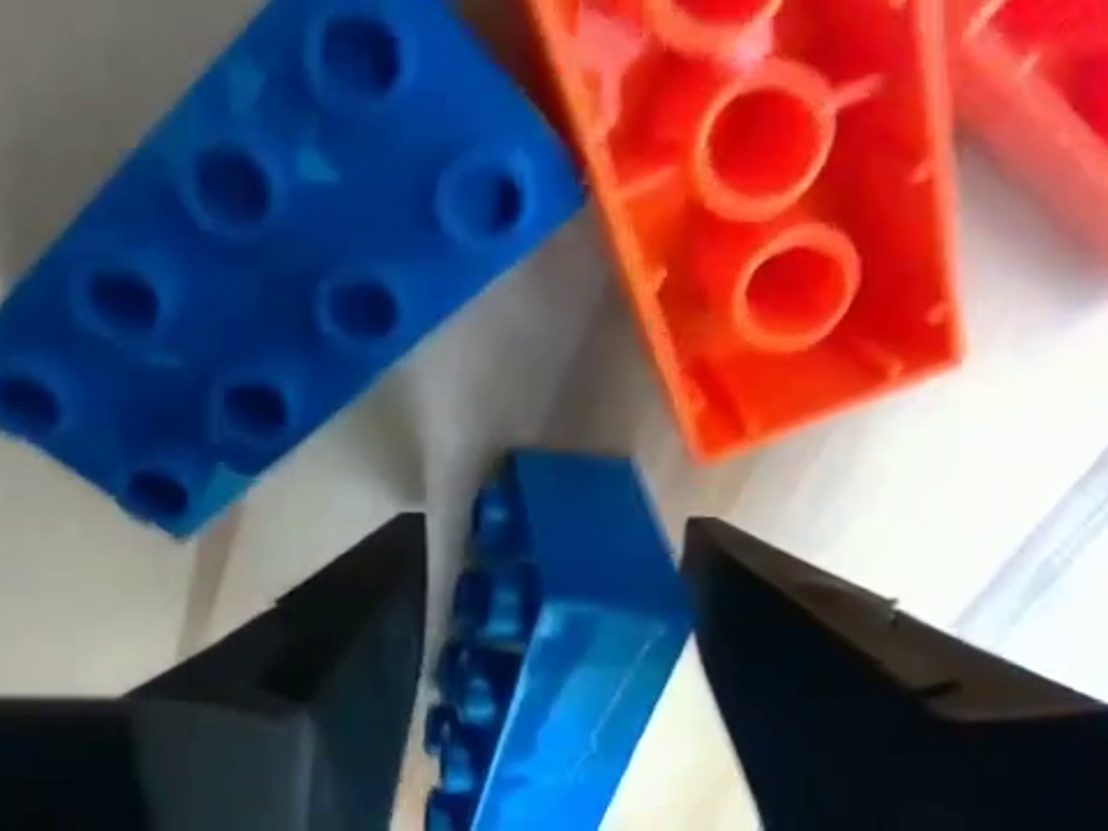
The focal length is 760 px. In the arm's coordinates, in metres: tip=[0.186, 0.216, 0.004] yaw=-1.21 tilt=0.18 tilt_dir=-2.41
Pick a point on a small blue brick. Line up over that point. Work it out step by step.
Small blue brick: pixel (550, 624)
Going straight down, the gripper lands at: (560, 547)
Gap right in the picture ~ -0.005 m
Gap up in the picture ~ 0.009 m, after correcting for the viewing angle (in raw pixels, the point is below the landing spot)
Picture right, in the arm's axes = (cos(yaw), sin(yaw)) = (cos(-1.21), sin(-1.21)) = (0.353, -0.936)
Picture up, in the arm's axes = (-sin(yaw), cos(yaw)) = (0.936, 0.353)
Move = gap right * picture right + gap up * picture up = -0.005 * (0.353, -0.936) + 0.009 * (0.936, 0.353) = (0.007, 0.008) m
Target = tip + move = (0.186, 0.216) + (0.007, 0.008) = (0.193, 0.224) m
Distance to move = sqrt(0.007**2 + 0.008**2) = 0.011 m
Lined up already (within 0.02 m)? 0.011 < 0.02, so yes
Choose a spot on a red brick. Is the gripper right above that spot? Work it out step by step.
Red brick: pixel (1106, 116)
Going straight down, the gripper lands at: (560, 547)
Gap right in the picture ~ 0.047 m
Gap up in the picture ~ 0.060 m
Picture right, in the arm's axes = (cos(yaw), sin(yaw)) = (cos(-1.21), sin(-1.21)) = (0.353, -0.936)
Picture up, in the arm's axes = (-sin(yaw), cos(yaw)) = (0.936, 0.353)
Move = gap right * picture right + gap up * picture up = 0.047 * (0.353, -0.936) + 0.060 * (0.936, 0.353) = (0.073, -0.023) m
Target = tip + move = (0.186, 0.216) + (0.073, -0.023) = (0.259, 0.193) m
Distance to move = sqrt(0.073**2 + (-0.023)**2) = 0.077 m
Lined up (within 0.02 m)? 0.077 >= 0.02, so no
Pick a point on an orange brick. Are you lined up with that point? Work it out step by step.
Orange brick: pixel (758, 208)
Going straight down, the gripper lands at: (560, 547)
Gap right in the picture ~ 0.013 m
Gap up in the picture ~ 0.053 m
Picture right, in the arm's axes = (cos(yaw), sin(yaw)) = (cos(-1.21), sin(-1.21)) = (0.353, -0.936)
Picture up, in the arm's axes = (-sin(yaw), cos(yaw)) = (0.936, 0.353)
Move = gap right * picture right + gap up * picture up = 0.013 * (0.353, -0.936) + 0.053 * (0.936, 0.353) = (0.054, 0.007) m
Target = tip + move = (0.186, 0.216) + (0.054, 0.007) = (0.240, 0.223) m
Distance to move = sqrt(0.054**2 + 0.007**2) = 0.054 m
Lined up (within 0.02 m)? 0.054 >= 0.02, so no
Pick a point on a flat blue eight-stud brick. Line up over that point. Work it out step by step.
Flat blue eight-stud brick: pixel (264, 255)
Going straight down, the gripper lands at: (560, 547)
Gap right in the picture ~ -0.031 m
Gap up in the picture ~ 0.050 m
Picture right, in the arm's axes = (cos(yaw), sin(yaw)) = (cos(-1.21), sin(-1.21)) = (0.353, -0.936)
Picture up, in the arm's axes = (-sin(yaw), cos(yaw)) = (0.936, 0.353)
Move = gap right * picture right + gap up * picture up = -0.031 * (0.353, -0.936) + 0.050 * (0.936, 0.353) = (0.036, 0.047) m
Target = tip + move = (0.186, 0.216) + (0.036, 0.047) = (0.222, 0.263) m
Distance to move = sqrt(0.036**2 + 0.047**2) = 0.059 m
Lined up already (within 0.02 m)? 0.059 >= 0.02, so no
